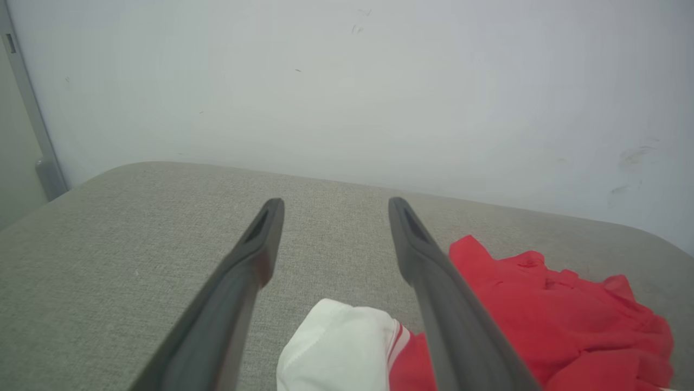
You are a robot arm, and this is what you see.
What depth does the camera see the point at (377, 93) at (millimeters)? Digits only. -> 562
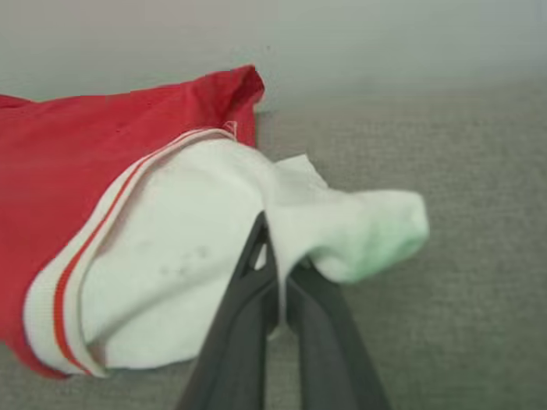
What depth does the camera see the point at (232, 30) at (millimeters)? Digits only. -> 339
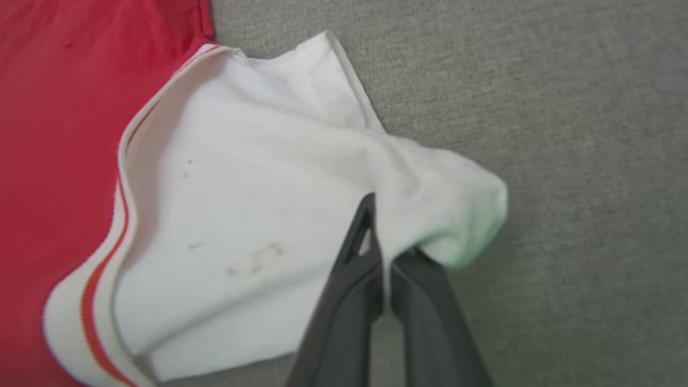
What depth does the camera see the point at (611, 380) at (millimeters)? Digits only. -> 114
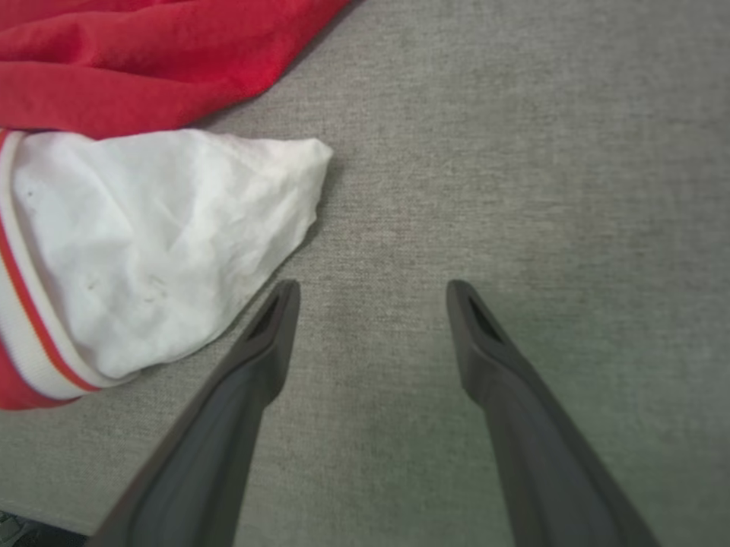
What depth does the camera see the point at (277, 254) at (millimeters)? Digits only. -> 130
